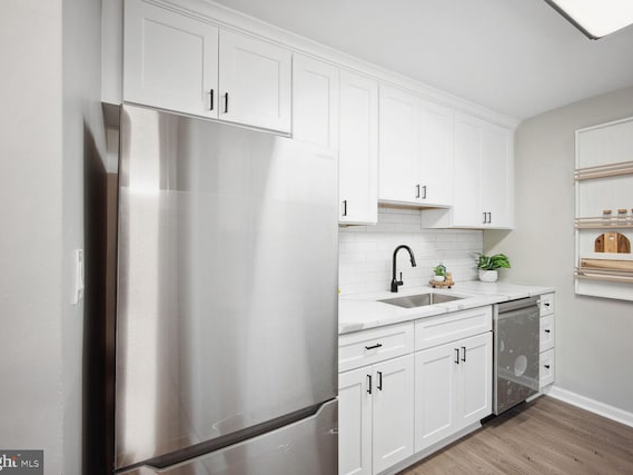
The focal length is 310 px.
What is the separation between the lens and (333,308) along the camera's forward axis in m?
1.29

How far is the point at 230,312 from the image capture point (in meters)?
1.04

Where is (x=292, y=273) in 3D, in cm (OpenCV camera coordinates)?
(-9, 13, 117)

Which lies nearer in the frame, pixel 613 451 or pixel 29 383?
pixel 29 383

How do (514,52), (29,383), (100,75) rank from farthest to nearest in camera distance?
(514,52), (100,75), (29,383)

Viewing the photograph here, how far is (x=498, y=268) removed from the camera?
3112 millimetres

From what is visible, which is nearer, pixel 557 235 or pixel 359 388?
pixel 359 388

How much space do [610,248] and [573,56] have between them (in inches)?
56.9

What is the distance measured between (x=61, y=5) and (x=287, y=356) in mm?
1091

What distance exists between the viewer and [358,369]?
1563 millimetres

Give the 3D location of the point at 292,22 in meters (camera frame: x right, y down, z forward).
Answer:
(-0.13, -1.14, 1.67)

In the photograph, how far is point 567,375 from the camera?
2611mm

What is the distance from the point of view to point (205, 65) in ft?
5.03

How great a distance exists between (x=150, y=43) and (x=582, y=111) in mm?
3162

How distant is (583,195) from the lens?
8.28ft

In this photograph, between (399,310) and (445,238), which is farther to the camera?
(445,238)

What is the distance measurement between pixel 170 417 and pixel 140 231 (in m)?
0.56

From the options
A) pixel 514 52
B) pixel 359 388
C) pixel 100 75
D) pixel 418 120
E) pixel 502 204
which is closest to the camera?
pixel 100 75

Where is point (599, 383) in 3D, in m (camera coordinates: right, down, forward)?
(2.22, 1.14, 2.43)

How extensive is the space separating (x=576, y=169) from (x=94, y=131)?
10.7 ft

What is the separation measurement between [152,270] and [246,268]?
0.28m

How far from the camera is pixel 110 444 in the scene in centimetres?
92

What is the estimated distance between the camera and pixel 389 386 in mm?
1688
